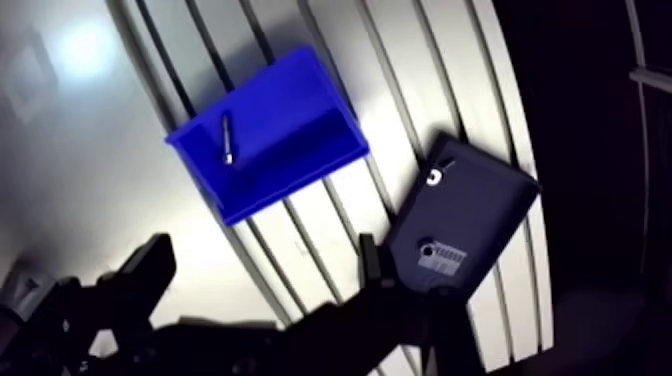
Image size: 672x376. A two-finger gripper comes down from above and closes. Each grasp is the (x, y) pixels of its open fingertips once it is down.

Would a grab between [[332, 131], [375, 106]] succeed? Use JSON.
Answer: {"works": true}

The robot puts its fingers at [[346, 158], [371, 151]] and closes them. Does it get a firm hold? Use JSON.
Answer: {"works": false, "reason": "finger_hits_object"}

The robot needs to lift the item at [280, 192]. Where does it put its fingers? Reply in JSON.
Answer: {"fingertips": [[273, 163], [295, 199]]}

